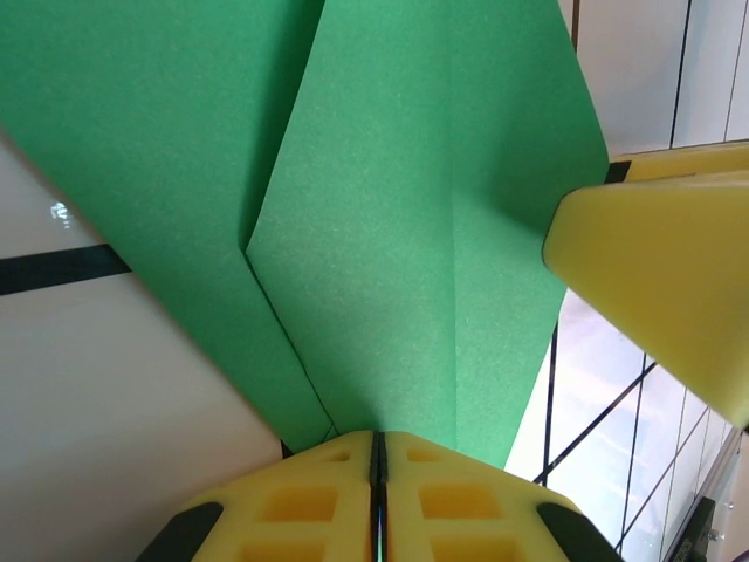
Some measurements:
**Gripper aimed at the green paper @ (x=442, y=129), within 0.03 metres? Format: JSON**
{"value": false}

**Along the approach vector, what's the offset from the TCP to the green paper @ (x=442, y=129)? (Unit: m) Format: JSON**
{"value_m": 0.026}

